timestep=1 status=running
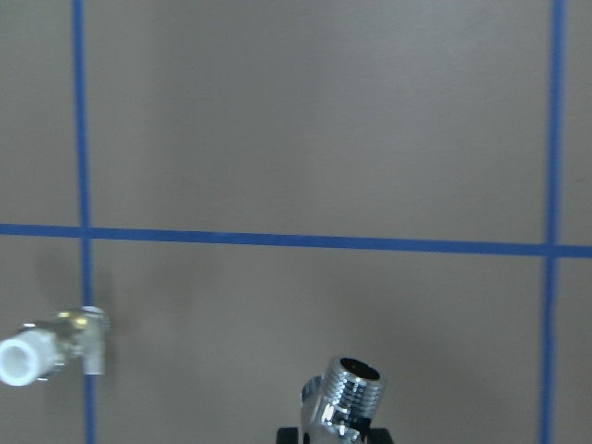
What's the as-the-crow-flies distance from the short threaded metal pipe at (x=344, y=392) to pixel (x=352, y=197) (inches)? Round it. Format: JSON {"estimate_in": 9}
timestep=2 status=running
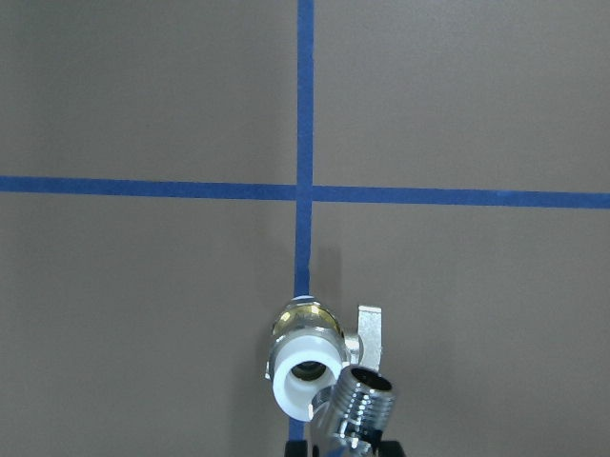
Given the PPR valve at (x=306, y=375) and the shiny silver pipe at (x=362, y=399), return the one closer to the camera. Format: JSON {"estimate": "shiny silver pipe"}
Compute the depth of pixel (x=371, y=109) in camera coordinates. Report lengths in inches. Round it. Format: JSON {"estimate_in": 11}
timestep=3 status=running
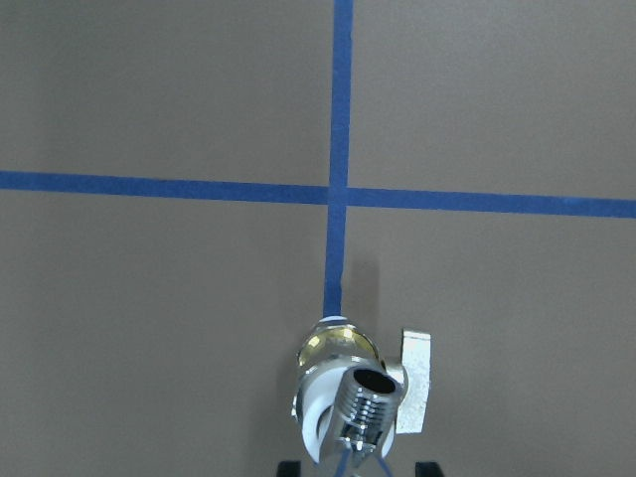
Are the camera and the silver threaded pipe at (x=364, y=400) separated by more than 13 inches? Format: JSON {"estimate": false}
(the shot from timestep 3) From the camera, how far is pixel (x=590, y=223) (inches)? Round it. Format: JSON {"estimate_in": 10}
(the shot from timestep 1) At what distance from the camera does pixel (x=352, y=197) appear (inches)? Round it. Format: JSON {"estimate_in": 14}
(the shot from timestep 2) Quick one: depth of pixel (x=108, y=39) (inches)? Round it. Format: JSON {"estimate_in": 11}
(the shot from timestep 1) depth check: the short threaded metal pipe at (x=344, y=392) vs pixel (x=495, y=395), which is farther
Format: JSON {"estimate": "pixel (x=495, y=395)"}
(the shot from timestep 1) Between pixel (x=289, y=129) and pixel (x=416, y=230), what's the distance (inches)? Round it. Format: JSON {"estimate_in": 5}
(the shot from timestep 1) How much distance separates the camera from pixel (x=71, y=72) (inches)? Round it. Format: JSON {"estimate_in": 15}
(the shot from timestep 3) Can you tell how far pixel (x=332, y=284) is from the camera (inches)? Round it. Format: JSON {"estimate_in": 10}
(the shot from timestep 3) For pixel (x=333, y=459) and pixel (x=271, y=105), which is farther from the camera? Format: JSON {"estimate": "pixel (x=271, y=105)"}
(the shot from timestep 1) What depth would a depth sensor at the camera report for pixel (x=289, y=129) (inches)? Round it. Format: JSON {"estimate_in": 14}
